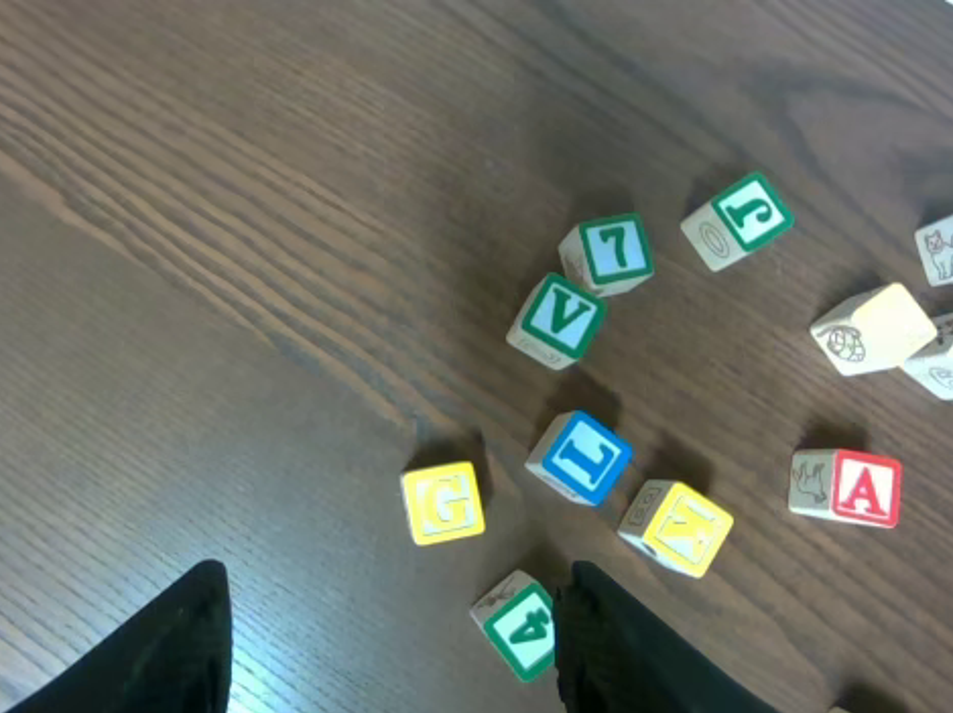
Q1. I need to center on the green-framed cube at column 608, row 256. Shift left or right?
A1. The answer is right.

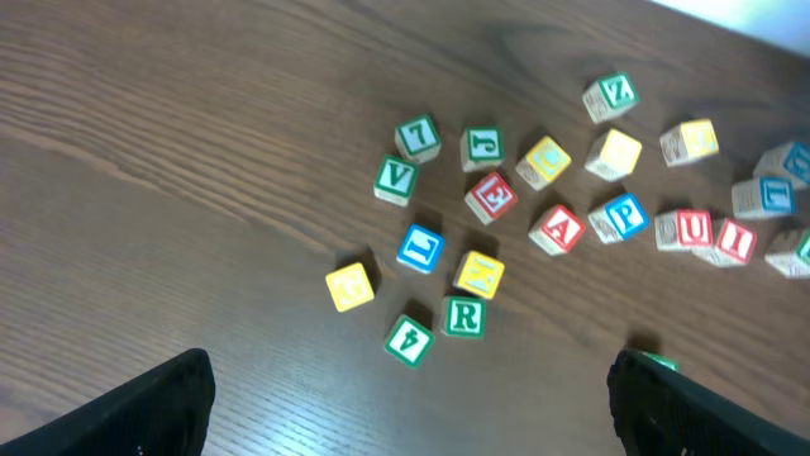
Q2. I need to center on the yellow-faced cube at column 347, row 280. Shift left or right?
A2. The answer is left.

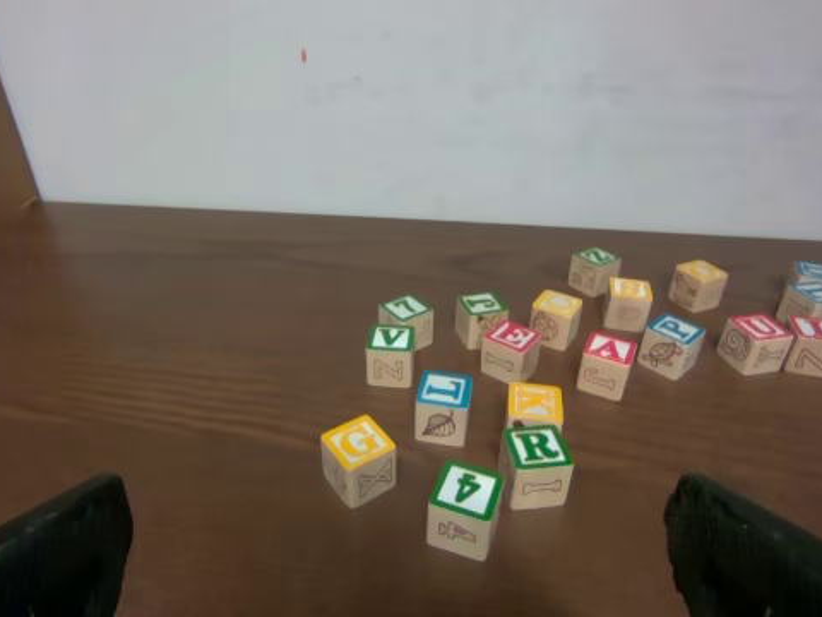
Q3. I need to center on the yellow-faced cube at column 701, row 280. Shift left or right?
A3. The answer is right.

